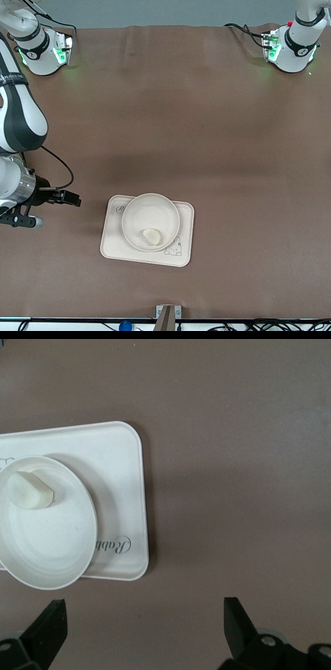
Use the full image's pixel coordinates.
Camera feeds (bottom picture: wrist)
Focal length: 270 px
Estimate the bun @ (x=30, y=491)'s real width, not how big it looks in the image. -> 63 mm
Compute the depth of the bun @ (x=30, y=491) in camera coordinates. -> 367 mm
